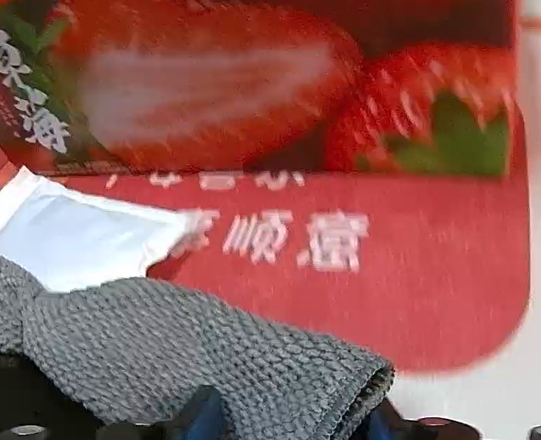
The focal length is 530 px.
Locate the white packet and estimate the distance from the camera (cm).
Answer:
(73, 239), 25.9 cm

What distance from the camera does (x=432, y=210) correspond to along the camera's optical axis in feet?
0.73

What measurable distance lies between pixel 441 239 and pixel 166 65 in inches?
5.54

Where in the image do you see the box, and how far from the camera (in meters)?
[243, 61], 0.215 meters

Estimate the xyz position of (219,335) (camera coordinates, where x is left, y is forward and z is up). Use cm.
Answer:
(1.5, 15.4, -3.4)

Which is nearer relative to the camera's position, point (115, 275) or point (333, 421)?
point (333, 421)

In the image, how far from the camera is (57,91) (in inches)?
10.21

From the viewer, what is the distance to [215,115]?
24.4cm

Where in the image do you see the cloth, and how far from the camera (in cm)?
(187,352), 15.5 cm

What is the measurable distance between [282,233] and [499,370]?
0.369 ft

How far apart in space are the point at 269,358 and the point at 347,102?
4.66 inches

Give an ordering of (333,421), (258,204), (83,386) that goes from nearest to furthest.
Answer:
(333,421) < (83,386) < (258,204)

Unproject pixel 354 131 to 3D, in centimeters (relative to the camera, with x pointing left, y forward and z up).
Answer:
(-3.6, 22.7, 3.9)

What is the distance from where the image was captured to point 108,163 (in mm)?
296

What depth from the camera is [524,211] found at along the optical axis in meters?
0.21

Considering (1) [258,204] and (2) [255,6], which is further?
(1) [258,204]

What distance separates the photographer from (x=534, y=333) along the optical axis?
17.0 centimetres

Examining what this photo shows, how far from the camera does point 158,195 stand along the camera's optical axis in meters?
0.28

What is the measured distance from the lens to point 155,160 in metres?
0.28

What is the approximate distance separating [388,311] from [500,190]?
0.08 metres
